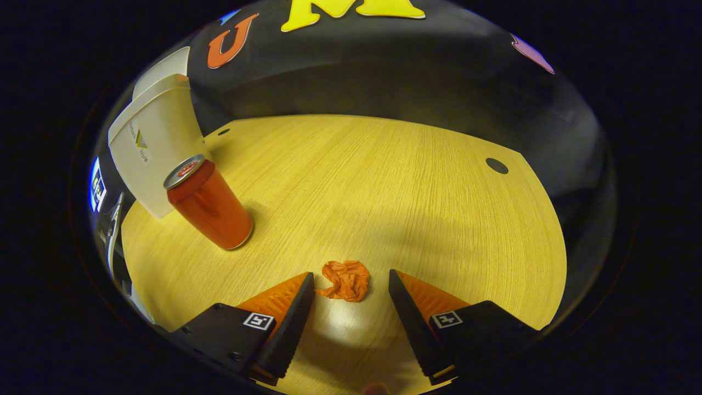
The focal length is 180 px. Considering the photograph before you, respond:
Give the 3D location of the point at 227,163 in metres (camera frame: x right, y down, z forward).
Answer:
(-0.269, -0.097, 0.301)

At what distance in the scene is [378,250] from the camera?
0.530 feet

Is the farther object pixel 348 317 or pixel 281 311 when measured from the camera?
pixel 348 317

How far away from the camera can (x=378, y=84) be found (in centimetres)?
30.8

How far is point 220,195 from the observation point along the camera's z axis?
126 millimetres

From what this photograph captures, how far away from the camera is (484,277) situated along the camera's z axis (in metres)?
0.125

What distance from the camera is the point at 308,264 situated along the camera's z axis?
0.506ft

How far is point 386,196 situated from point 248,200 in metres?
0.190

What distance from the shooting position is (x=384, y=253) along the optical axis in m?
0.159

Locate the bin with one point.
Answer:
[153,148]

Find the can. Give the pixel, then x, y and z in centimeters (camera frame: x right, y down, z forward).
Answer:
[208, 203], at (-12.4, 0.0, 11.5)

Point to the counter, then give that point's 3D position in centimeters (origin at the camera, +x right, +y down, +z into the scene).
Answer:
[395,181], at (5.9, -3.3, 22.8)

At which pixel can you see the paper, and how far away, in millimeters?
[345, 280], 131 millimeters

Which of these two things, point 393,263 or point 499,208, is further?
point 499,208

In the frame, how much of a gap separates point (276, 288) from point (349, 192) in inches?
5.86

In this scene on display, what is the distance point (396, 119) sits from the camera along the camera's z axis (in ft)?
1.268

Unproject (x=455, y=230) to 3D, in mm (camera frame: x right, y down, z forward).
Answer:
(116, 34, 169)

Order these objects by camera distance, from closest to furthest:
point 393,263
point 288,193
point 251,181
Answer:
point 393,263, point 288,193, point 251,181

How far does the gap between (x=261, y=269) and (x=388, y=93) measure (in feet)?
1.442

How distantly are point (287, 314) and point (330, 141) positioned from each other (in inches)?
12.31

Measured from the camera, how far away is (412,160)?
0.260m
